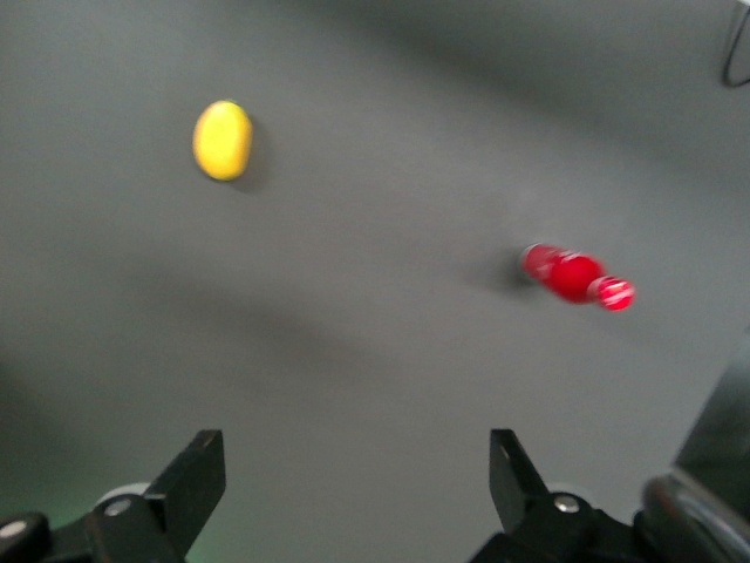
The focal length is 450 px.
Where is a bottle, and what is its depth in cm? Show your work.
Location: (574, 276)
Edge pixels: (568, 302), (586, 255)
Size in the image = sqrt((586 - 568)^2 + (302 - 255)^2) = 50 px
Physical size: about 4.9 cm
Distance from the camera = focal length * physical size / size in the image = 450 * 4.9 / 50 = 44.1 cm
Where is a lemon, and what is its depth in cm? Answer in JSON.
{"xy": [220, 141], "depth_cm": 47.9}
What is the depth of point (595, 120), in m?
0.533
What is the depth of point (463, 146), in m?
0.531
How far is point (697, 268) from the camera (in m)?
0.571
